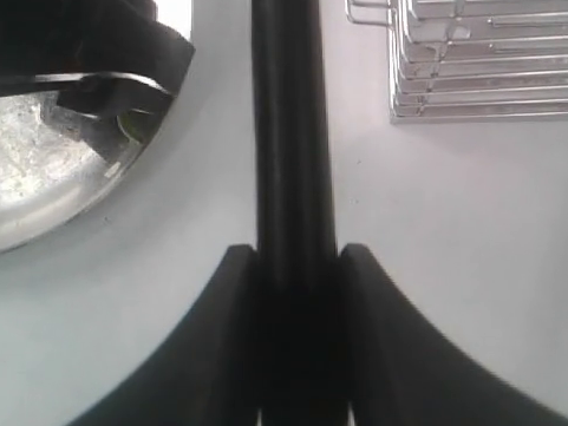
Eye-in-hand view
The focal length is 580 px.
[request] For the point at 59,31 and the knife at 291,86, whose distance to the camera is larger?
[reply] the point at 59,31
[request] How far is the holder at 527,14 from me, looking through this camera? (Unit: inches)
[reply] 12.8 in
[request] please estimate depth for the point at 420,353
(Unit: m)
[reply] 0.078 m
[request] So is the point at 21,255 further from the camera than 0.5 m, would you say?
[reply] no
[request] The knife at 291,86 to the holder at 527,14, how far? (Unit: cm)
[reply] 26.4 cm
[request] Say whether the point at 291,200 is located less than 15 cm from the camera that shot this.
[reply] yes
